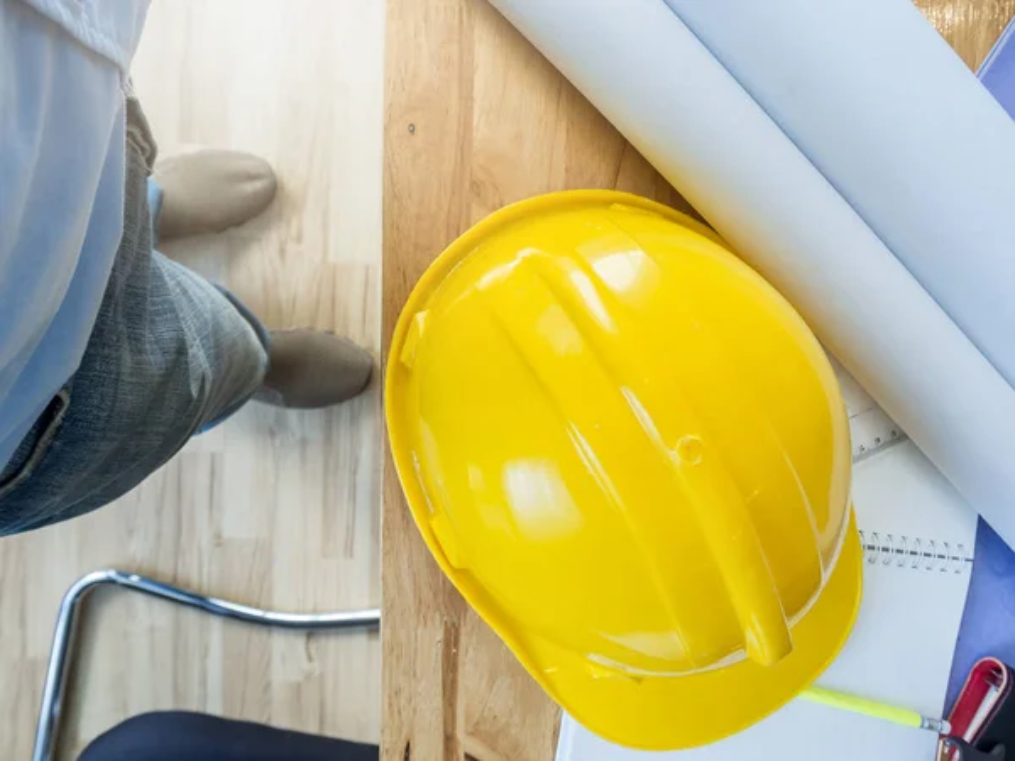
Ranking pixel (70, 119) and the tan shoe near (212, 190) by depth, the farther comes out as the tan shoe near (212, 190).
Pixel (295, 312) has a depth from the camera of 143 centimeters.
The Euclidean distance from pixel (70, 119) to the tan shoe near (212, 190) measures 69 centimeters.
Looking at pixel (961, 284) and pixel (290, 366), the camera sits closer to pixel (961, 284).
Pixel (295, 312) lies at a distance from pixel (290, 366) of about 13 centimeters.
